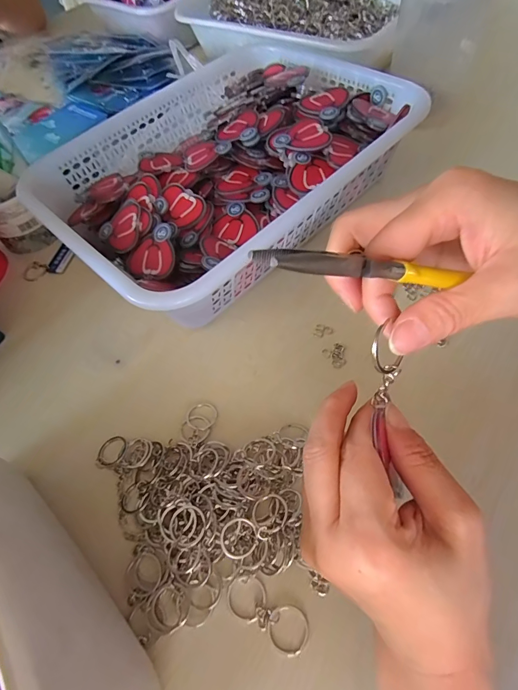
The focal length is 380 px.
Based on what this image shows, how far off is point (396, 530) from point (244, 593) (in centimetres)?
14.2

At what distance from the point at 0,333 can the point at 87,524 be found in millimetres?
217

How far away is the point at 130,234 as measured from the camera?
0.36 m

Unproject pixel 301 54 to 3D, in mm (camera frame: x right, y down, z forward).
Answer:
(49, -338, 443)

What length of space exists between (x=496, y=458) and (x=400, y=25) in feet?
1.62

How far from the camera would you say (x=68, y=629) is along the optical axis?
0.15m

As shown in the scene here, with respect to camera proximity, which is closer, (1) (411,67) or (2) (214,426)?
(2) (214,426)

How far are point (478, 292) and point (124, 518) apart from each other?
263 millimetres

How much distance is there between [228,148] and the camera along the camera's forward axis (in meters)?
0.40

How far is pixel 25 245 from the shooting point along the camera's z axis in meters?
0.43

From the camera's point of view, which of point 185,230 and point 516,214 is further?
point 185,230

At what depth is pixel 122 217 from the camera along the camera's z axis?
372 millimetres

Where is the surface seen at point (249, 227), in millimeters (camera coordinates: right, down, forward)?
(-9, -112, 364)

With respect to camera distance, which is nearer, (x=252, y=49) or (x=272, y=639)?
(x=272, y=639)

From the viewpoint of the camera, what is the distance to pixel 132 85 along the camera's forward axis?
543 millimetres

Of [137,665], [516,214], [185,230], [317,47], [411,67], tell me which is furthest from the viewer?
[411,67]

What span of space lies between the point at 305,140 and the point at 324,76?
136 millimetres

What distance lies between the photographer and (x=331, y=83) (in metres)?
0.44

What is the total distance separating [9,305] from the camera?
399 mm

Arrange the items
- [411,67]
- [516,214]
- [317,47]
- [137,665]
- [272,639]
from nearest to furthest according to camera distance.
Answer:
[516,214]
[137,665]
[272,639]
[317,47]
[411,67]

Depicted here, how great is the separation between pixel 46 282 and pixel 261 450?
299mm

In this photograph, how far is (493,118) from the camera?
0.53 m

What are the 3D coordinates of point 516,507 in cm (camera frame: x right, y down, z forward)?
(17.2, 10.9, 25.5)
